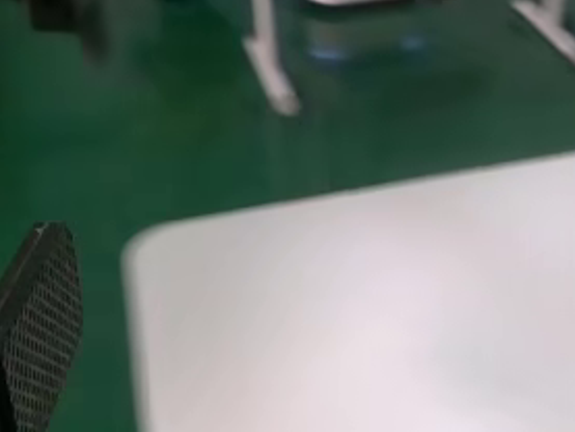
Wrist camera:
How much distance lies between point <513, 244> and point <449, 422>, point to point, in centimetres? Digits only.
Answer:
23.1
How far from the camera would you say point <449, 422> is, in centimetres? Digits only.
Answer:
67.2
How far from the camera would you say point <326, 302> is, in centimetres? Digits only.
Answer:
78.8
